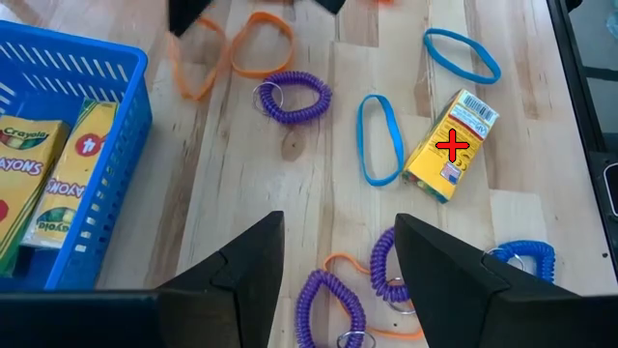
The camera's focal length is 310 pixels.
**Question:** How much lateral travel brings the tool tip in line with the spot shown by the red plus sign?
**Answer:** Maybe 96 millimeters right.

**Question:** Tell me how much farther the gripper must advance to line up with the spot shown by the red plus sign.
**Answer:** Roughly 132 millimeters ahead of the tips.

